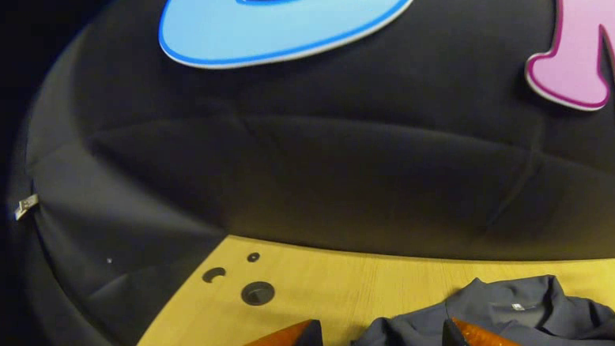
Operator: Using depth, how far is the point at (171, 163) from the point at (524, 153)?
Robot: The distance is about 462 mm.
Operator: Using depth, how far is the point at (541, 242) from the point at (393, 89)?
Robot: The distance is about 345 mm.
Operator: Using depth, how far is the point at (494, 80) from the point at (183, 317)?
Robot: The distance is about 505 mm.
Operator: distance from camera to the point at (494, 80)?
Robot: Estimated at 166 mm.
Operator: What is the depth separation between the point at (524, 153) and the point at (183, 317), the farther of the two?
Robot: Around 103 mm deeper.
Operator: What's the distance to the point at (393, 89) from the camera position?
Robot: Approximately 207 mm.
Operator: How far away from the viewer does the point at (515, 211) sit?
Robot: It's about 233 mm away.
